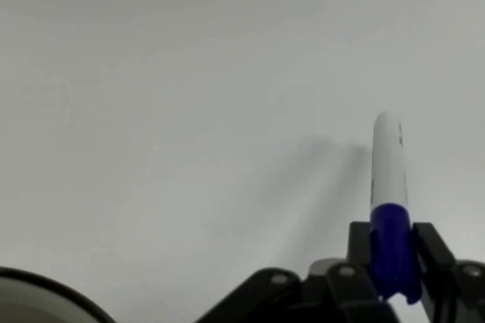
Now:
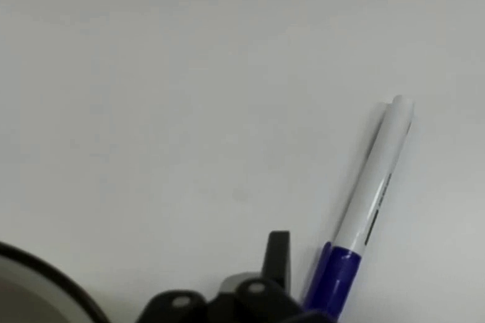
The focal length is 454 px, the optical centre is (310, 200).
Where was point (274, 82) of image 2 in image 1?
[269, 120]
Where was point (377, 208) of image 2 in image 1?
hidden
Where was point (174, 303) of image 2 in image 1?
on the gripper
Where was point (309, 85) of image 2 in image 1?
[301, 122]
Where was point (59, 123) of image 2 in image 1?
[73, 161]
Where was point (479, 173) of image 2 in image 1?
[462, 200]
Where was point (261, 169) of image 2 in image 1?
[259, 200]
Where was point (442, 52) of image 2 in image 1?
[424, 89]
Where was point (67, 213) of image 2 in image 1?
[80, 244]
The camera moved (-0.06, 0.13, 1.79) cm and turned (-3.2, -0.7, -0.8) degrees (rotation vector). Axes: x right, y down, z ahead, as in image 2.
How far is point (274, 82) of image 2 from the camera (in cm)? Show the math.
Same point in image 1: (269, 120)
Lens distortion: small
With the camera's turn undone = (269, 120) rotated by (3.2, 0.7, 0.8) degrees = (275, 93)
Disparity in y = 93 - 82 = 11 px
Pixels from centre = 93 - 200 = -107 px
Depth = (focal length * move down - pixels from centre * move ahead) / disparity = (454 * 0.13 - (-107) * 1.79) / 11 = (59.02 - (-191.53)) / 11 = 250.55 / 11 = 22.8 cm
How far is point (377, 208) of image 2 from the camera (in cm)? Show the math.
Same point in image 1: hidden, so can't triangulate
Depth: about 23.9 cm
